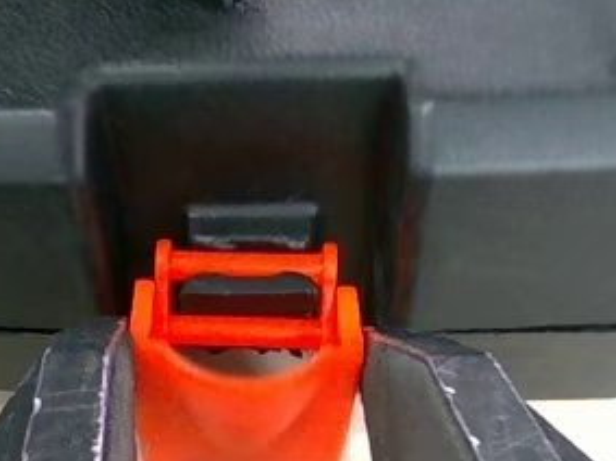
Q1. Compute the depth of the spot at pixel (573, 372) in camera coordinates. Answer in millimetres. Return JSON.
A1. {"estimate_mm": 125}

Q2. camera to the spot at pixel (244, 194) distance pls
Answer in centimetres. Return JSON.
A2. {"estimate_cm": 10.6}

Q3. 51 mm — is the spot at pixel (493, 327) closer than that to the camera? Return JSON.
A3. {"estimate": false}

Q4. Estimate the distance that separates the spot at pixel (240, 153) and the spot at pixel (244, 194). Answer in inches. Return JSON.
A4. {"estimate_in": 0.2}

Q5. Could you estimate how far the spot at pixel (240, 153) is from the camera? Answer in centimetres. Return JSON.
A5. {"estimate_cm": 10.3}

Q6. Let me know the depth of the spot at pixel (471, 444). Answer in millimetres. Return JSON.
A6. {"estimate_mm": 73}

